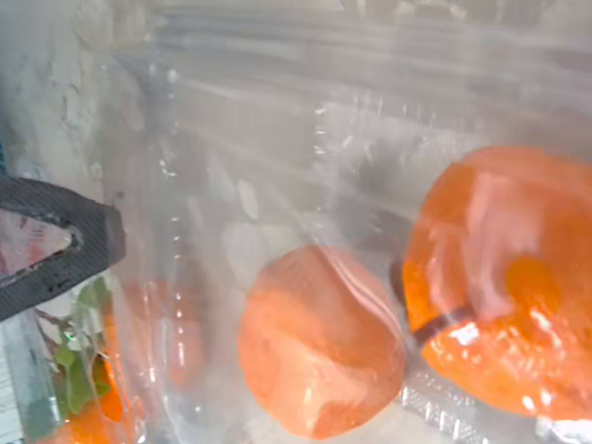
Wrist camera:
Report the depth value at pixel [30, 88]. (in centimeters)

53 cm.

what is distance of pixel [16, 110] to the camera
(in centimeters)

58 cm.

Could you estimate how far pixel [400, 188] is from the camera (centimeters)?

18 cm.

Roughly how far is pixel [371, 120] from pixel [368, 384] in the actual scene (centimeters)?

8 cm.

